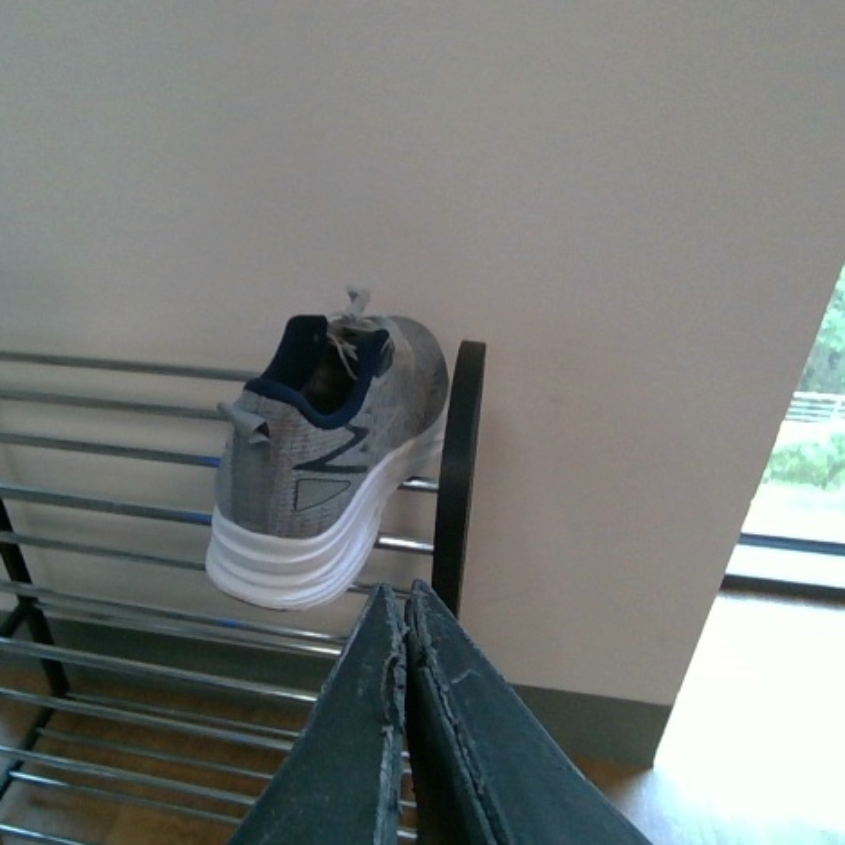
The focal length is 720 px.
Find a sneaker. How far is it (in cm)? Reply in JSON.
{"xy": [336, 423], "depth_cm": 33.8}
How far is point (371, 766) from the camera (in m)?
0.066
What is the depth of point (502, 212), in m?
0.502
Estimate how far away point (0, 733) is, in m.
0.920
